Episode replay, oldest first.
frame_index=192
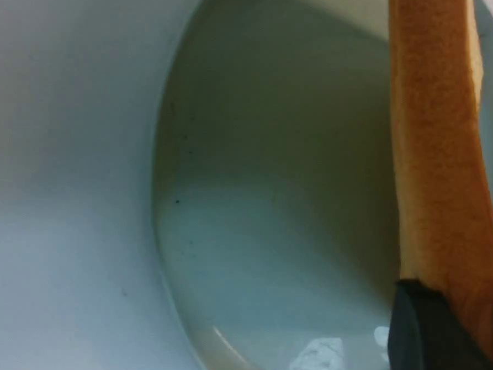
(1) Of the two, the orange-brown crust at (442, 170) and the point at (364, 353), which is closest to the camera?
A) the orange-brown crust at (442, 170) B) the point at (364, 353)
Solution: A) the orange-brown crust at (442, 170)
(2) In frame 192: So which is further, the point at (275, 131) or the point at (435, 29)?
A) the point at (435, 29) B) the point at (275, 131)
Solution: B) the point at (275, 131)
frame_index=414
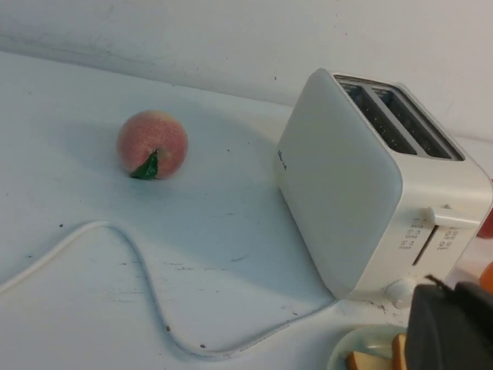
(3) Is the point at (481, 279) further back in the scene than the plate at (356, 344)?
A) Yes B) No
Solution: A) Yes
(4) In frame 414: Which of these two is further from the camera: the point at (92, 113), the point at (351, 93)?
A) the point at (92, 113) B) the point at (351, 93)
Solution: A) the point at (92, 113)
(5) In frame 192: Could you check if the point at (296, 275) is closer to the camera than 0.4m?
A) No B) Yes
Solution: B) Yes
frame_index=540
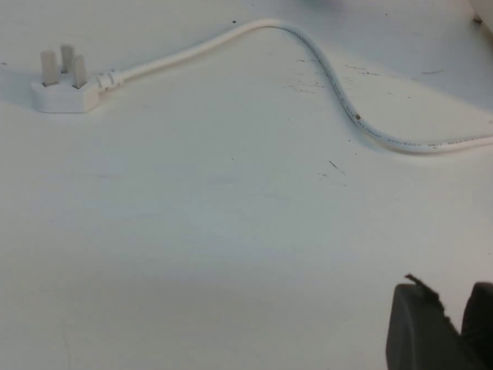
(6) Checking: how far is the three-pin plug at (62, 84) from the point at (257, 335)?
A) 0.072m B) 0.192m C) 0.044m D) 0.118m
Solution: B) 0.192m
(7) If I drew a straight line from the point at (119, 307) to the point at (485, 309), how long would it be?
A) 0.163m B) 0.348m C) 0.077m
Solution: A) 0.163m
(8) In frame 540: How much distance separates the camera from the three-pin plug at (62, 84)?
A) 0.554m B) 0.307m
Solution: B) 0.307m
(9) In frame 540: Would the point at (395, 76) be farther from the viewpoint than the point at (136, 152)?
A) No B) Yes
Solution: B) Yes
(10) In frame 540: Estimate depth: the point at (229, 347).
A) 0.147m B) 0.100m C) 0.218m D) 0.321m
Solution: C) 0.218m
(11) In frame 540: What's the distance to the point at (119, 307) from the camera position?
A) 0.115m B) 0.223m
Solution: B) 0.223m
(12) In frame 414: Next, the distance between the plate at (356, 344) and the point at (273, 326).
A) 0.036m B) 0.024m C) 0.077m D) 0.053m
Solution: C) 0.077m
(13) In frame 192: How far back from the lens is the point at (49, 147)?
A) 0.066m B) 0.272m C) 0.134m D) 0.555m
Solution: C) 0.134m
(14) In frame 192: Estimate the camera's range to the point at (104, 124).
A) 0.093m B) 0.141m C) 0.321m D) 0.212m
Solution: B) 0.141m
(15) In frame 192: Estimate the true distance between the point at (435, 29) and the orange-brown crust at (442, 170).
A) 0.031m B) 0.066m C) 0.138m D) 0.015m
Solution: A) 0.031m
